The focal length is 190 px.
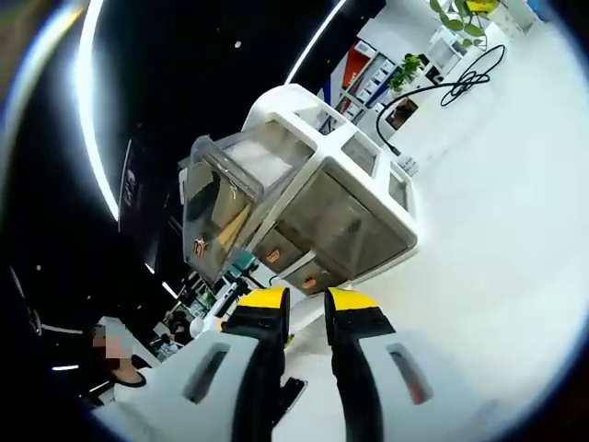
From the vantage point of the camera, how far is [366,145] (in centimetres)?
28.3

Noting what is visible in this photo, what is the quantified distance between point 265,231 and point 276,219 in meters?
0.034

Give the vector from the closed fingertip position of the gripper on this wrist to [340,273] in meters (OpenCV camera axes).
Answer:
(0.040, 0.034, 0.117)

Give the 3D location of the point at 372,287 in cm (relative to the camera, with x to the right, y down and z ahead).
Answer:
(8.1, 9.5, 20.2)

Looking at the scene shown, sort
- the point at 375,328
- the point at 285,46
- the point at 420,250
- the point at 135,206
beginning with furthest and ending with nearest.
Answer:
1. the point at 285,46
2. the point at 135,206
3. the point at 420,250
4. the point at 375,328

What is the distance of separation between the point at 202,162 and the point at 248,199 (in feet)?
0.133

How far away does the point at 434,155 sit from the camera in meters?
0.280

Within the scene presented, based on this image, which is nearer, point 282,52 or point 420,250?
point 420,250

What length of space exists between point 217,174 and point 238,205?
0.079ft

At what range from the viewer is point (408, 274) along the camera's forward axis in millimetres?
166

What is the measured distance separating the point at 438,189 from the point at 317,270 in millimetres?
200

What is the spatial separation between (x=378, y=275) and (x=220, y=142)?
21.4 centimetres

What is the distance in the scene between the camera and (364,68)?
3626mm

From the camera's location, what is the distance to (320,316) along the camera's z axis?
245 mm

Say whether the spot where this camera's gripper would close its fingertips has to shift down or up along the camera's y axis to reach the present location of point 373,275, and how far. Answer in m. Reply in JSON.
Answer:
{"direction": "down", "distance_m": 0.030}

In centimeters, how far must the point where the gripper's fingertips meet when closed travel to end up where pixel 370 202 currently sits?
9.4

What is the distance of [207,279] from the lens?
9.06 inches

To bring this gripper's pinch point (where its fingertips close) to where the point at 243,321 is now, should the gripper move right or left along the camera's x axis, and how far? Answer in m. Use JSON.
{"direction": "left", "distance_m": 0.037}

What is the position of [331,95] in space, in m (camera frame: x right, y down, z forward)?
(0.757, -2.880, 4.447)

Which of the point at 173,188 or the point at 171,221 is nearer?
the point at 173,188

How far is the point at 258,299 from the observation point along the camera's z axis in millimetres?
88

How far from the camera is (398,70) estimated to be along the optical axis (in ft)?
10.625

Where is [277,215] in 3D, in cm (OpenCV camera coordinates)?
(-3.0, 1.1, 23.4)

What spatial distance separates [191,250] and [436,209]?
28.8cm

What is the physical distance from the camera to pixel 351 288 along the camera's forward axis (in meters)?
0.241

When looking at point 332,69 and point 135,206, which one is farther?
point 332,69

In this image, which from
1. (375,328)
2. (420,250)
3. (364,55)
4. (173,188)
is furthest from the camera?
(364,55)
